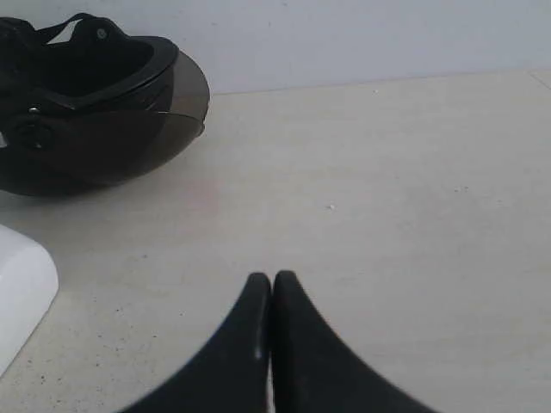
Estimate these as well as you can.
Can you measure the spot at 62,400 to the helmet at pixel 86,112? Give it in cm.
21.3
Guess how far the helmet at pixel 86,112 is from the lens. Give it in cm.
34.9
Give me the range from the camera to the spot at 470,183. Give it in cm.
44.8
